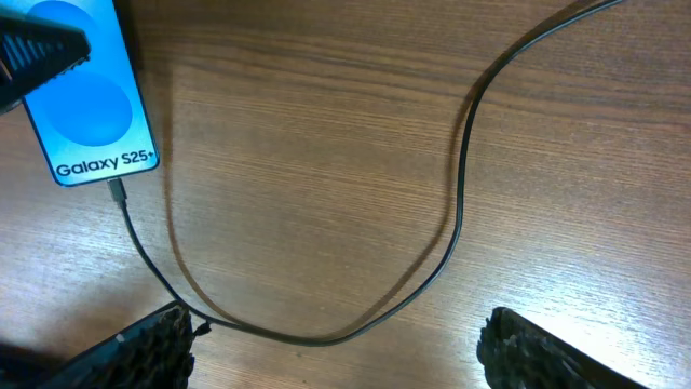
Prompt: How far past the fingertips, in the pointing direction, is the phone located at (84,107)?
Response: ~0.199 m

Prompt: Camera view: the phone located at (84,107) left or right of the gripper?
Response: left

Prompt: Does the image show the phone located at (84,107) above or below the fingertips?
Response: above

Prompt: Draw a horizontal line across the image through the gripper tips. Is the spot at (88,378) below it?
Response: yes

